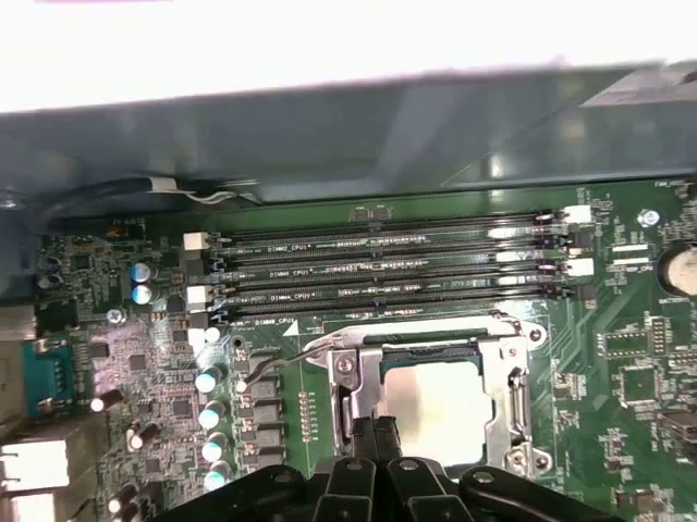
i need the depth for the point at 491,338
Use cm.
17.9 cm
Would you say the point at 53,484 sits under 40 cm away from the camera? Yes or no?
yes
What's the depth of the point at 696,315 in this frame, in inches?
7.3 in
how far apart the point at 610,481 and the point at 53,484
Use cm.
22.5 cm
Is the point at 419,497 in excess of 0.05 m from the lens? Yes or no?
yes
